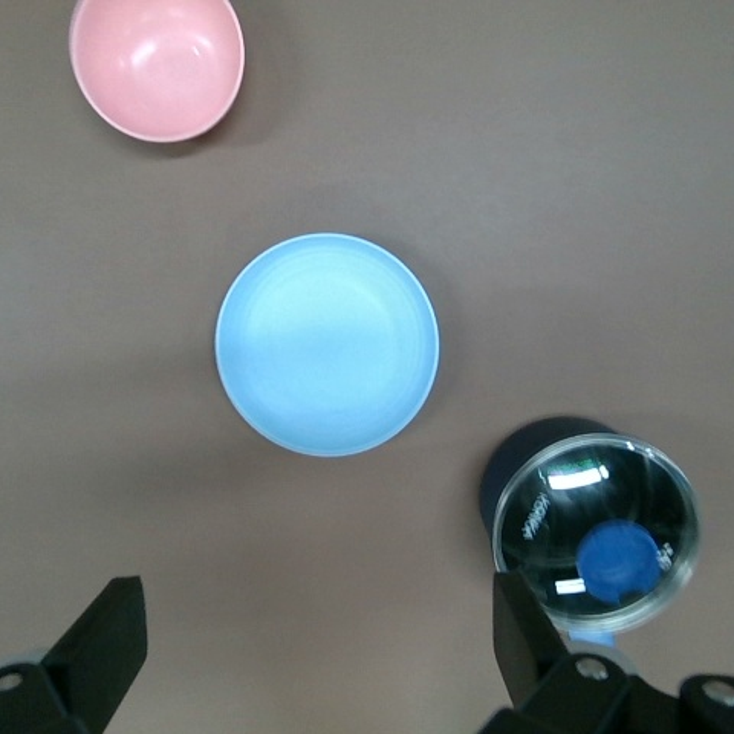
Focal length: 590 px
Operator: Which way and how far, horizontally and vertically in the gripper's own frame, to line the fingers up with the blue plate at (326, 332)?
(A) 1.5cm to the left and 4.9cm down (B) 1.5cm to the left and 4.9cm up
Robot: (B) 1.5cm to the left and 4.9cm up
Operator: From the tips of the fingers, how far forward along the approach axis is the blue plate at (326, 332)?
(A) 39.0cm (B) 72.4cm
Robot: (A) 39.0cm
